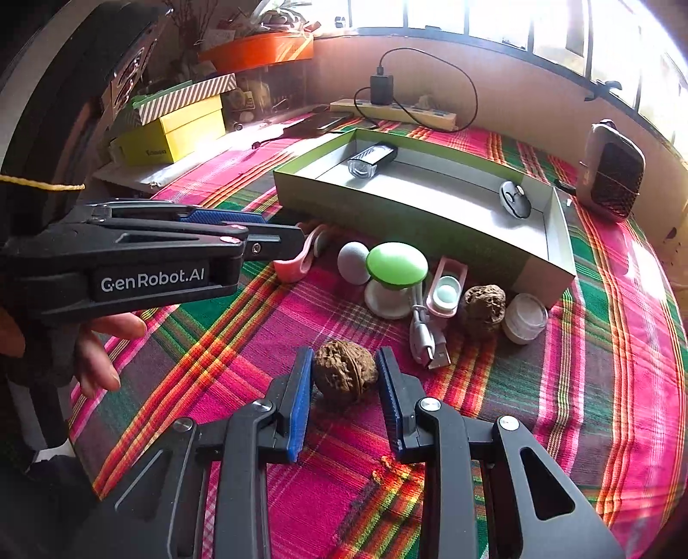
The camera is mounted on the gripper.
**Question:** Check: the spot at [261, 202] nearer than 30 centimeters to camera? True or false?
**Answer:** True.

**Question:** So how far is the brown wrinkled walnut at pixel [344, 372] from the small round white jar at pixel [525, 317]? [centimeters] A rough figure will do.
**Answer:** About 11 centimeters, straight-line.

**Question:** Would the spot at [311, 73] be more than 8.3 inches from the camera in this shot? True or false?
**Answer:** True.

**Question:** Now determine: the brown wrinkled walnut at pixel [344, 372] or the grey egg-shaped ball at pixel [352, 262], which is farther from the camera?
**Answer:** The grey egg-shaped ball is further.

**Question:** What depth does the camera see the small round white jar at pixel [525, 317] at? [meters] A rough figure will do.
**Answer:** It's roughly 0.13 meters from the lens.

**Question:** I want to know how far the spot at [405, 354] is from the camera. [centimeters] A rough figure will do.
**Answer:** Maybe 14 centimeters.

